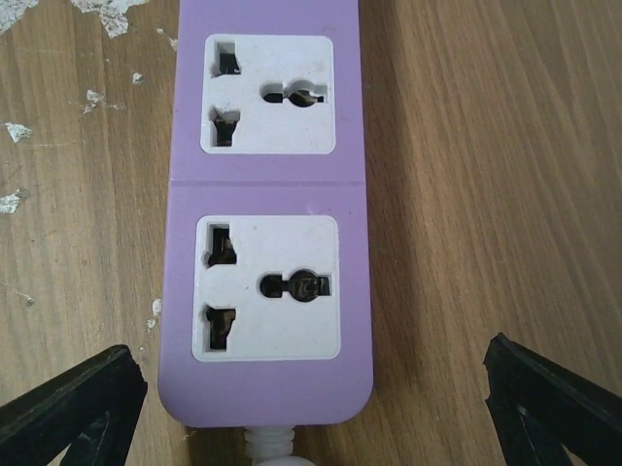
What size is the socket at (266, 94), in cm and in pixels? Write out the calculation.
Actual size ~ 3.3 cm
Edge pixels: (203, 93), (332, 96)
Size in the image = sqrt((332 - 203)**2 + (96 - 93)**2) = 129 px
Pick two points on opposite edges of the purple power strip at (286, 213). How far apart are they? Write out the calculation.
Actual size ~ 4.8 cm
Edge pixels: (167, 213), (365, 213)
Size in the image = 365 - 167 = 198 px
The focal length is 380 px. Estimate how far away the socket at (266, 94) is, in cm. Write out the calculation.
Distance = focal length * actual size / size in the image = 380 * 3.3 / 129 = 9.7 cm
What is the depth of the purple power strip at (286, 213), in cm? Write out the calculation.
Distance = focal length * actual size / size in the image = 380 * 4.8 / 198 = 9.2 cm
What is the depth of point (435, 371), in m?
0.12
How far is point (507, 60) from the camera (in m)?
0.14
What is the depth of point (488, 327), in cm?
12.1
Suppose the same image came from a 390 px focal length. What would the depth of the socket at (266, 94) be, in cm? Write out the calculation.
Distance = focal length * actual size / size in the image = 390 * 3.3 / 129 = 10.0 cm
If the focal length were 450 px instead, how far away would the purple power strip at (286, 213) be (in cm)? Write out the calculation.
Distance = focal length * actual size / size in the image = 450 * 4.8 / 198 = 10.9 cm
